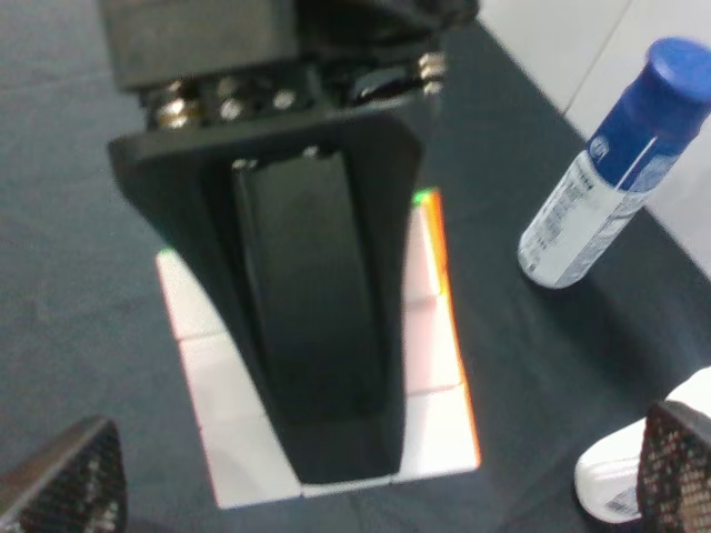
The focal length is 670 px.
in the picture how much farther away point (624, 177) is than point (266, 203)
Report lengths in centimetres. 25cm
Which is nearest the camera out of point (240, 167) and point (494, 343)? Point (240, 167)
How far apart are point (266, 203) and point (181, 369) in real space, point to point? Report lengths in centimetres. 28cm
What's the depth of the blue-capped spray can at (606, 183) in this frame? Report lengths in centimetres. 37cm
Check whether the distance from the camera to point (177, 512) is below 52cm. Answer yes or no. Yes
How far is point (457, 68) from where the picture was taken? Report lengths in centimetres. 57cm
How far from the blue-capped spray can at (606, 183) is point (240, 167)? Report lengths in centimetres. 30cm
